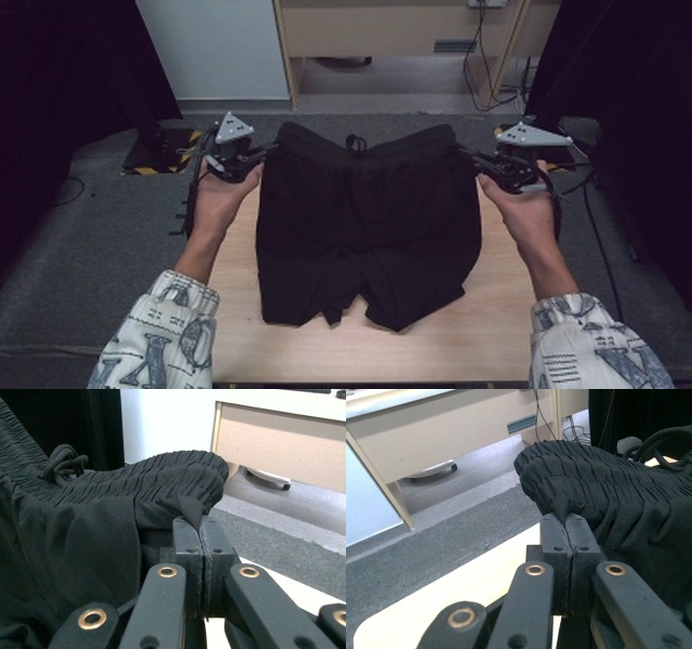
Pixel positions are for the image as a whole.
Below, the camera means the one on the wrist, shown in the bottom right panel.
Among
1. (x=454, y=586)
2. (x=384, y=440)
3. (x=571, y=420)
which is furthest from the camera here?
(x=571, y=420)

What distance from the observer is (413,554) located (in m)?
1.333

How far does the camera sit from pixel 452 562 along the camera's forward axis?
4.070 ft

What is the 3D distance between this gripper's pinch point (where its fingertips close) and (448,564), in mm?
1213

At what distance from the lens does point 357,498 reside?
1252mm

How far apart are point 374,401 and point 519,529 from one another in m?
0.889

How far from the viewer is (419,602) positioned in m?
0.419

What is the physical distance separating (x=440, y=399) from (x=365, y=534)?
85.9 centimetres

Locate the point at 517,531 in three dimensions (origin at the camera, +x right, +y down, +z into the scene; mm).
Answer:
(-6, 69, 1319)

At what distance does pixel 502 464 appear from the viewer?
1860mm

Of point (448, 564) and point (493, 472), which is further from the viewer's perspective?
point (493, 472)

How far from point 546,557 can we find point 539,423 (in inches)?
63.38

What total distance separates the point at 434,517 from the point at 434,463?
352 mm

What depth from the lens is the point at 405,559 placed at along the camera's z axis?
1.313 metres

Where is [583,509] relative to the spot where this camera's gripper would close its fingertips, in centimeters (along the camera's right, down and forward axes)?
(2.0, -1.3, 2.3)

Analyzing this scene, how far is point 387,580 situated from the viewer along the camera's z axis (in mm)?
1236

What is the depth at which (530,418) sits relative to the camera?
4.910 feet

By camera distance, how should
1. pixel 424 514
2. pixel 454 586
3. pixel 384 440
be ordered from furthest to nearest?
pixel 424 514 > pixel 384 440 > pixel 454 586

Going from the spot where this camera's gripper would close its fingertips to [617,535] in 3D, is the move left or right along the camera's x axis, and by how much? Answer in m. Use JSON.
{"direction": "right", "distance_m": 0.043}

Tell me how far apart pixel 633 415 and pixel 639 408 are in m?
0.058

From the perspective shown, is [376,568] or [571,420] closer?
[376,568]

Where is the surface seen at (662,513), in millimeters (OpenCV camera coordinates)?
(92, -4, 143)

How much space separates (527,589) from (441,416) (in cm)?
135.9

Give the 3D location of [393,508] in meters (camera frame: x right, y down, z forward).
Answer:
(-0.705, -0.058, 1.383)

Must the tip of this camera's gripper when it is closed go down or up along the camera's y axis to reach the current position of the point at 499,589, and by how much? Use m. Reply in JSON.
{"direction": "down", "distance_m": 0.115}

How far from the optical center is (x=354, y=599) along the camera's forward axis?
1187 mm

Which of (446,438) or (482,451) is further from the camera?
(482,451)
